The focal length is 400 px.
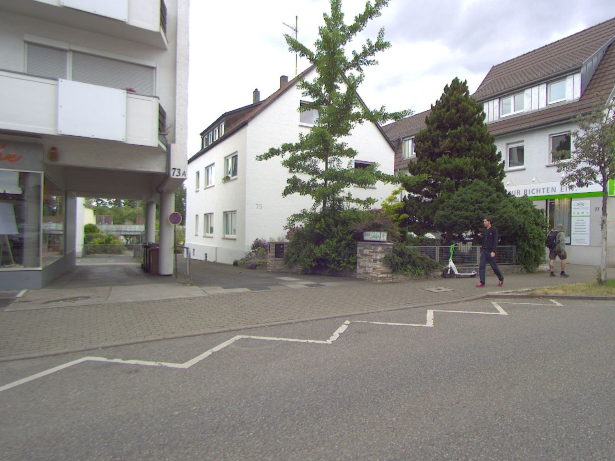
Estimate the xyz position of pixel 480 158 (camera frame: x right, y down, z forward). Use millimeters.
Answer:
(7290, -2904, 16300)

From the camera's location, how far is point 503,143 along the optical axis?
2141 centimetres

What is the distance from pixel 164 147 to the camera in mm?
11056

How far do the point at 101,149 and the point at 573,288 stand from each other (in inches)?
494

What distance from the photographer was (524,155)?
20.2 meters

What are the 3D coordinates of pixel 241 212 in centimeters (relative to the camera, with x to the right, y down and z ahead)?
(-327, -84, 1985)

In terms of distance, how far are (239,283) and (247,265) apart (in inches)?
285

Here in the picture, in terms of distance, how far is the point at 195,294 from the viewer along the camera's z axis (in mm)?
8592

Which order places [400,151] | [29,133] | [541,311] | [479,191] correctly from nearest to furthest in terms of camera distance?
[541,311] < [29,133] < [479,191] < [400,151]

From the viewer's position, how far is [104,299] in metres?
8.04

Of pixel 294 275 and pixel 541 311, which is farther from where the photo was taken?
pixel 294 275

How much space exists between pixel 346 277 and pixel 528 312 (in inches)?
195

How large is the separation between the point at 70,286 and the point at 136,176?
23.3 feet

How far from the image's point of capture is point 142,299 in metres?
8.03

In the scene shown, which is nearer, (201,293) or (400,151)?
(201,293)

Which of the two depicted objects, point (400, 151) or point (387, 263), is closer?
point (387, 263)

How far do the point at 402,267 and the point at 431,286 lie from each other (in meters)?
1.63

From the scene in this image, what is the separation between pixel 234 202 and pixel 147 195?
5.13m

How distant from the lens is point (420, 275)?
1197cm

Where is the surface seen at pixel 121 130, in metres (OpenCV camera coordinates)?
(-4.33, -2.24, 9.45)

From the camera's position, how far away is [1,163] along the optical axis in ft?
30.7

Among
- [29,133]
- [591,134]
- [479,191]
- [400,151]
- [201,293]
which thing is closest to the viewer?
[201,293]

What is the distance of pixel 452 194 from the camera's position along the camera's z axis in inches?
560
